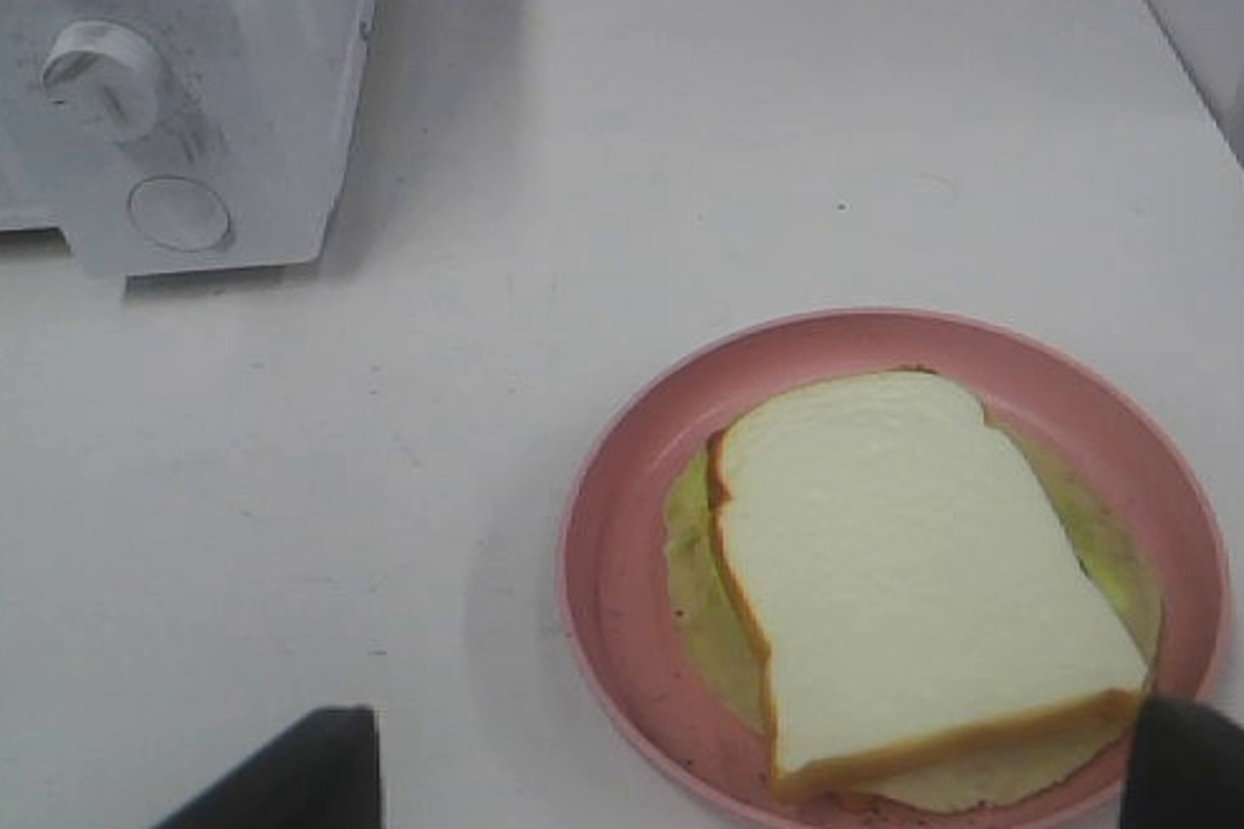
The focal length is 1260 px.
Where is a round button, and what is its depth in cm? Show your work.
Position in the image: (180, 213)
Edge pixels: (130, 214), (228, 214)
Size in the image = 228 − 130 = 98 px
Real size ≈ 3.6 cm
Depth = focal length × real size / size in the image = 1260 × 3.6 / 98 = 46.3 cm
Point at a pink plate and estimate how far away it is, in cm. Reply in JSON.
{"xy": [1045, 395], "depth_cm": 46.0}
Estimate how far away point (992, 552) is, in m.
0.38
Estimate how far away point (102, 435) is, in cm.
47.7
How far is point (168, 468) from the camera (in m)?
0.47
